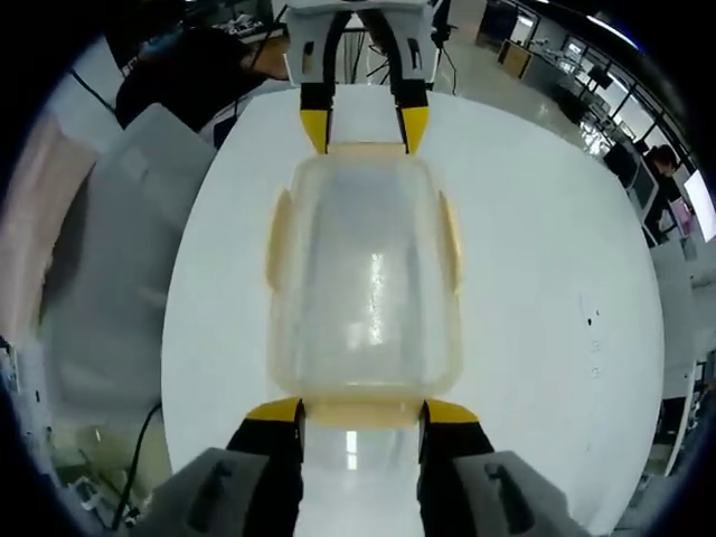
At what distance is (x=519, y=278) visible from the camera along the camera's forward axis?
0.792ft

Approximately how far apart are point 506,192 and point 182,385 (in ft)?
1.63

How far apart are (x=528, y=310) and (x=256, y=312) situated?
12.14 inches

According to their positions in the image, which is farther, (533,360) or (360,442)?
(533,360)

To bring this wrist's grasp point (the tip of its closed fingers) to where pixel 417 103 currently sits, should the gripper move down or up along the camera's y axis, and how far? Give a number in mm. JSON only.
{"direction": "up", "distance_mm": 187}

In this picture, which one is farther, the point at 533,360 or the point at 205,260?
the point at 205,260

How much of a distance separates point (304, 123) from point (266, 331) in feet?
0.63

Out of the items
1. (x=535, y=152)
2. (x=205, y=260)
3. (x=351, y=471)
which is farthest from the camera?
(x=535, y=152)

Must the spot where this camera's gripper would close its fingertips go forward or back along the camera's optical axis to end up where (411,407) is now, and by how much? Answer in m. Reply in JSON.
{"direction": "back", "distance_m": 0.022}

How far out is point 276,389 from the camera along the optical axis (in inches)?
8.02

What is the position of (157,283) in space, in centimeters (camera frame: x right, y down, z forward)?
(-44.6, -0.6, 37.7)

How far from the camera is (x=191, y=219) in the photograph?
260 millimetres

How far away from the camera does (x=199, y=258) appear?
0.24 meters

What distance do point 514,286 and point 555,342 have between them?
0.325 feet

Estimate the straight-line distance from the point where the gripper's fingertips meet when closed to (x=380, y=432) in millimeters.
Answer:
107

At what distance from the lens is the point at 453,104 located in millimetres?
354

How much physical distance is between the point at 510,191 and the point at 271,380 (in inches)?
15.73

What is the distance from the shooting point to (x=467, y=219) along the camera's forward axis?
0.860ft

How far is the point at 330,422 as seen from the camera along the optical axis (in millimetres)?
107

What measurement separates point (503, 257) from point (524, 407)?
0.600ft

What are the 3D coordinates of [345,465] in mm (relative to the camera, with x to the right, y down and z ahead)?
(-14, 176, 182)

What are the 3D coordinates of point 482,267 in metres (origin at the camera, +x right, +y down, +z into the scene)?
(0.141, -0.021, 0.244)

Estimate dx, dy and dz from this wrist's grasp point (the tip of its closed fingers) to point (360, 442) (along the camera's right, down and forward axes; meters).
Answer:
(-0.010, 0.094, 0.063)

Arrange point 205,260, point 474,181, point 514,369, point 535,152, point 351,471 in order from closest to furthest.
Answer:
point 351,471 → point 514,369 → point 205,260 → point 474,181 → point 535,152

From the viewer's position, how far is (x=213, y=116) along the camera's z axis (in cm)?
54.8

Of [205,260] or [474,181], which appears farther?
[474,181]

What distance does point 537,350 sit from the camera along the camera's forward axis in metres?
0.21
